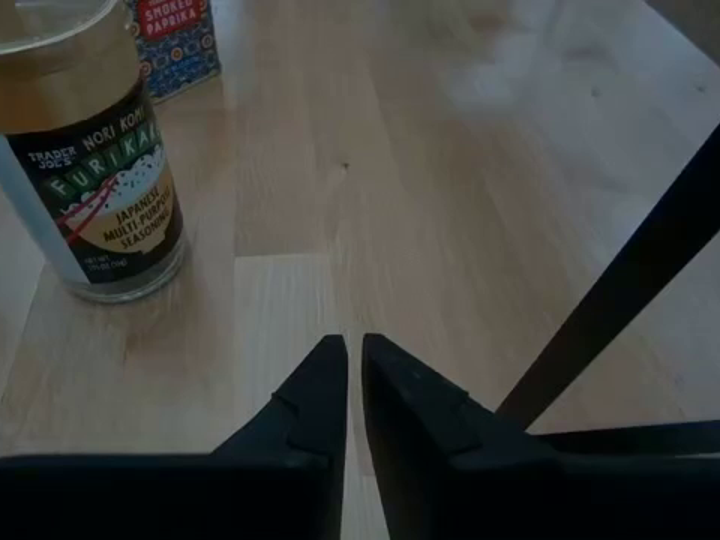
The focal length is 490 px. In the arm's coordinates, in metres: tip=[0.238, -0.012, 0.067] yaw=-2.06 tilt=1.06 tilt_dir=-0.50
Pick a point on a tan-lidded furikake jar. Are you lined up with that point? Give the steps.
Tan-lidded furikake jar: pixel (65, 143)
Going straight down, the gripper lands at: (332, 473)
Offset right in the image ≈ -0.086 m
Offset up in the image ≈ 0.072 m
Image right, in the arm's axes = (cos(yaw), sin(yaw)) = (cos(-2.06), sin(-2.06)) = (-0.470, -0.883)
Image up, in the arm's axes = (-sin(yaw), cos(yaw)) = (0.883, -0.470)
Move = offset right · image right + offset up · image up = -0.086 · (-0.470, -0.883) + 0.072 · (0.883, -0.470) = (0.104, 0.042) m
New position = tip + move = (0.238, -0.012) + (0.104, 0.042) = (0.342, 0.030) m
Distance to move = √(0.104² + 0.042²) = 0.112 m
Lined up (within 0.02 m)? 0.112 ≥ 0.02, so no
